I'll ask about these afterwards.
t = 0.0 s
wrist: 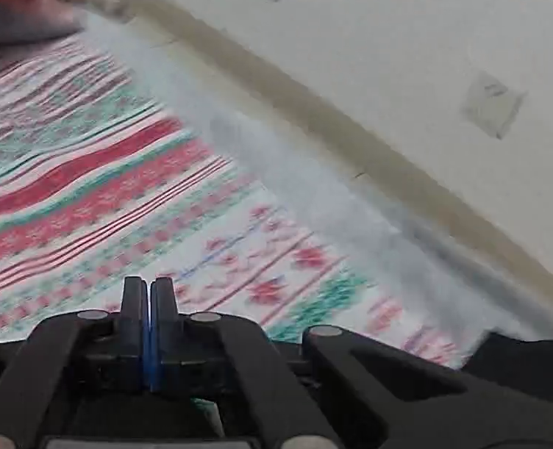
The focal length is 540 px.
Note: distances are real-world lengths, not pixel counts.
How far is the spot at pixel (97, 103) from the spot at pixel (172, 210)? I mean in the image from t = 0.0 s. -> The real-world distance between the spot at pixel (97, 103) and the spot at pixel (172, 210) is approximately 0.098 m.
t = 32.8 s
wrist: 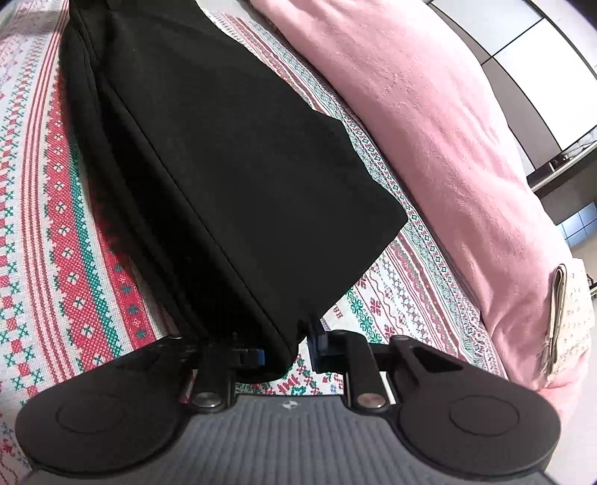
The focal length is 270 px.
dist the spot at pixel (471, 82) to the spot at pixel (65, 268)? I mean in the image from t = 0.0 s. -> The spot at pixel (65, 268) lies at a distance from the spot at pixel (471, 82) of about 0.787 m.
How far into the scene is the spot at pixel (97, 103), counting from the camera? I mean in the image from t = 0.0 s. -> The spot at pixel (97, 103) has a depth from the camera of 0.318 m.
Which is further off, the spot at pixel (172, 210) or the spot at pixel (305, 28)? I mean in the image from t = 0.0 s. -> Between the spot at pixel (172, 210) and the spot at pixel (305, 28), the greater distance from the camera belongs to the spot at pixel (305, 28).
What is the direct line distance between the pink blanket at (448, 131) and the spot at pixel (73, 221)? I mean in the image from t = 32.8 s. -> Taking depth into account, the pink blanket at (448, 131) and the spot at pixel (73, 221) are 0.484 m apart.
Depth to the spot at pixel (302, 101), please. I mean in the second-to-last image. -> The estimated depth of the spot at pixel (302, 101) from the camera is 1.116 m.
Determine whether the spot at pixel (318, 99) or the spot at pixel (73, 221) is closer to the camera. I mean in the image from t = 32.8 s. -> Measured from the camera, the closer of the spot at pixel (318, 99) and the spot at pixel (73, 221) is the spot at pixel (73, 221).
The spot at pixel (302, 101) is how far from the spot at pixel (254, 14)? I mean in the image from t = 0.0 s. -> The spot at pixel (254, 14) and the spot at pixel (302, 101) are 0.214 m apart.
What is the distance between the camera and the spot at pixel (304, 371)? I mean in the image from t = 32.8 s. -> The spot at pixel (304, 371) sits 0.177 m from the camera.
